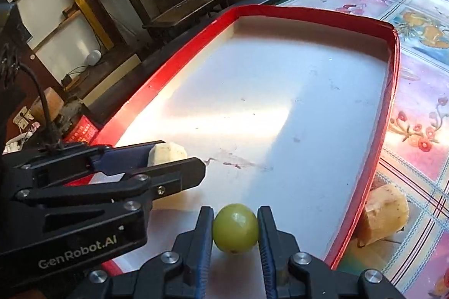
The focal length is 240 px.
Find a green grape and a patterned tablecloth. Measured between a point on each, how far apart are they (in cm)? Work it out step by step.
Green grape: at (235, 229), depth ≈ 10.8 cm
Patterned tablecloth: at (428, 94), depth ≈ 14.4 cm
Difference in the image plane ≈ 18.6 cm
Depth difference = 14.4 − 10.8 = 3.6 cm
Distance = √(difference in the image plane² + depth difference²) = √(18.6² + 3.6²) = 18.9 cm
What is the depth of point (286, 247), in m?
0.09
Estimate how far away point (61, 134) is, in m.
0.18
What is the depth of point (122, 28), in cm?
151.4
